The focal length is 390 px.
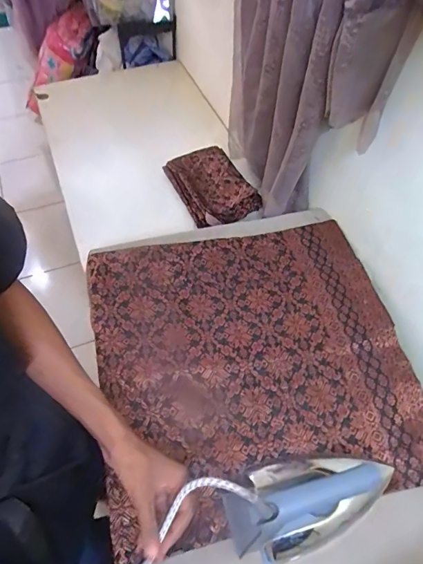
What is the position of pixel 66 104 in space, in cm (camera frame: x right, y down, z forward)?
(-52.5, -64.0, 141.1)

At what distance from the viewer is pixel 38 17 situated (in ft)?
6.87

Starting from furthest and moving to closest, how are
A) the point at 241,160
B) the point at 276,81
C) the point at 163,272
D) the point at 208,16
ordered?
the point at 208,16 > the point at 241,160 > the point at 276,81 > the point at 163,272

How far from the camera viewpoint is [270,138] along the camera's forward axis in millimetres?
888

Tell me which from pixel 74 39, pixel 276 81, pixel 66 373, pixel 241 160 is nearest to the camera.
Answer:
pixel 66 373

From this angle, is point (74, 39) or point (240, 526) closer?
point (240, 526)

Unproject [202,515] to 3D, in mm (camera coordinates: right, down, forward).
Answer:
(-11, 302, 505)

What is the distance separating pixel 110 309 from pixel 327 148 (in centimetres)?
48.2

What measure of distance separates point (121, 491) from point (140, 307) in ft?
0.91

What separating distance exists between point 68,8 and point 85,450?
259.3 cm

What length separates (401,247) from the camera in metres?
0.68

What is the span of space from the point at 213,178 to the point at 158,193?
428 mm

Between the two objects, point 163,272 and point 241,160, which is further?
point 241,160

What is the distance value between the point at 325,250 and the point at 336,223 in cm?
7.5

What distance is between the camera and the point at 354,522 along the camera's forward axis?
1.670 ft

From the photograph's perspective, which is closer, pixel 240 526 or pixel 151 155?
pixel 240 526

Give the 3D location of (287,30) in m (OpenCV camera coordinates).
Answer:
(0.139, -0.464, 0.719)

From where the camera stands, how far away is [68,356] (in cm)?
46.3

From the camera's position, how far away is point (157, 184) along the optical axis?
1.42m

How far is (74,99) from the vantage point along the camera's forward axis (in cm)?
143.0

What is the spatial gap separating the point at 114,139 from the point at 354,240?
1.02m

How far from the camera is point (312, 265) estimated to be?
0.75 metres

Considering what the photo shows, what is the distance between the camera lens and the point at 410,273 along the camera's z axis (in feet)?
2.23
